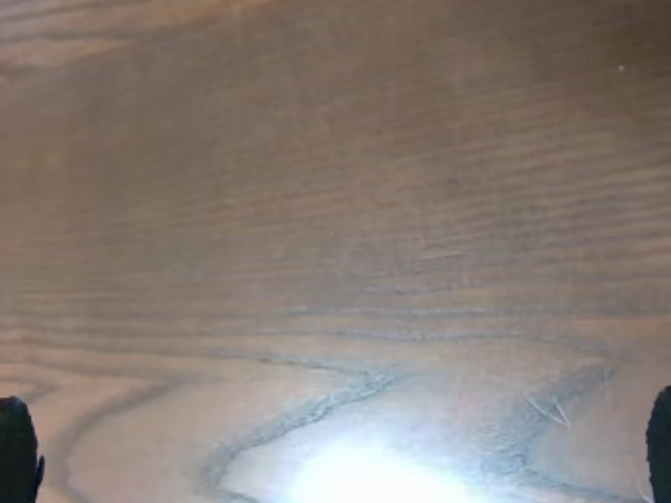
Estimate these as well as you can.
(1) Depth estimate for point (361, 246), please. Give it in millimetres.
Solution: Maybe 276 millimetres.
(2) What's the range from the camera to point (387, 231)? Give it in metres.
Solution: I'd say 0.272 metres.
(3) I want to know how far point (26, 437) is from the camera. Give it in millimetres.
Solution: 97 millimetres.
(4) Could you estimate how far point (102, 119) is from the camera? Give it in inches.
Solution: Point (102, 119) sits about 13.3 inches away.
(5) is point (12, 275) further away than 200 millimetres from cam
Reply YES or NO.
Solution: YES
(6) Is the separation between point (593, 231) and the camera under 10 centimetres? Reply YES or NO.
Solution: NO
